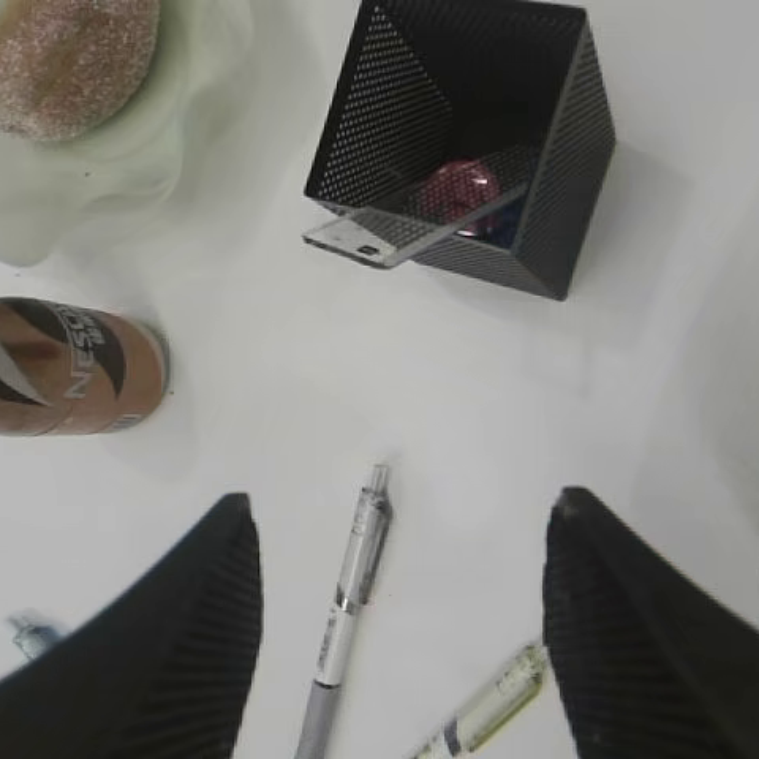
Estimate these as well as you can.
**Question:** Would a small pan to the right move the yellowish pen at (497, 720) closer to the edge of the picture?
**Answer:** no

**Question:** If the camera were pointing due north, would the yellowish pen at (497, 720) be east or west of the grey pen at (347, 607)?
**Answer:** east

